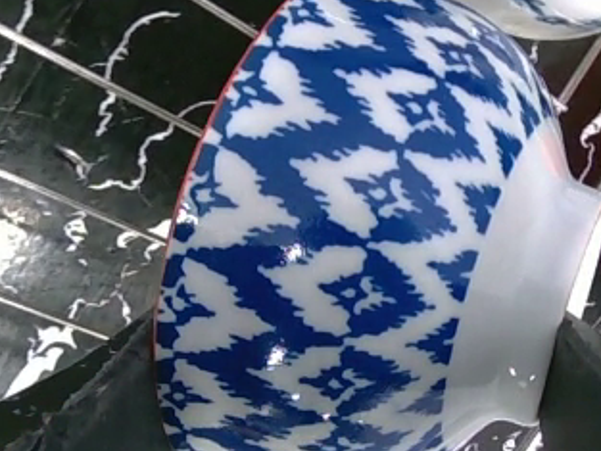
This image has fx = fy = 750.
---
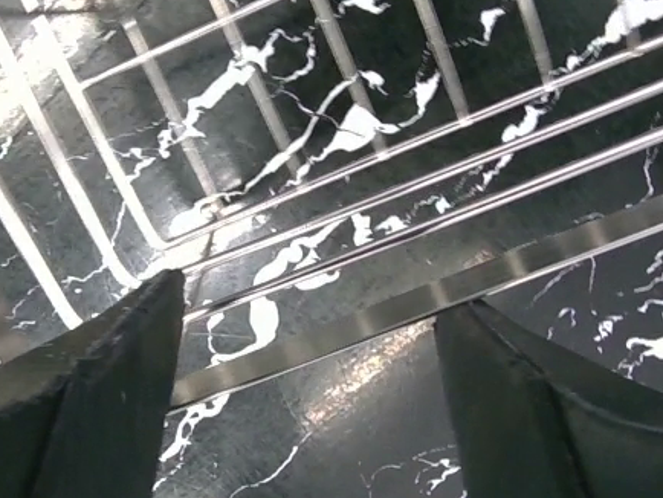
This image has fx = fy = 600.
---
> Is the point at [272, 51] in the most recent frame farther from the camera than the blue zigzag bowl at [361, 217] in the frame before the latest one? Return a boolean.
True
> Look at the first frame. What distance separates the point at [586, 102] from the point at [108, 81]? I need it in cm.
15.9 cm.
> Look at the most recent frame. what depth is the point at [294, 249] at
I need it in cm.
24.3 cm.
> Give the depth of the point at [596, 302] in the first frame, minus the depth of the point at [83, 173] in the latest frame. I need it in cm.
5.4 cm.
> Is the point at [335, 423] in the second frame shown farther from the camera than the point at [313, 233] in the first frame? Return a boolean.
True
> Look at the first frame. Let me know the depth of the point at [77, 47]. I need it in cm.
20.5 cm.
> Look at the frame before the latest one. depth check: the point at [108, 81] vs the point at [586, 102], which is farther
The point at [586, 102].
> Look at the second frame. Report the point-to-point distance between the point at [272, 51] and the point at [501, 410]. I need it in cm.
16.1 cm.
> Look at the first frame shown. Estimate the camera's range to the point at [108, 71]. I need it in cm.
20.9 cm.
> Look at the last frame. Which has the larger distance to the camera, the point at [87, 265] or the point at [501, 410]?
The point at [87, 265].
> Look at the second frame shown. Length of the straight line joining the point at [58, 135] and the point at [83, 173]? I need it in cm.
1.7 cm.
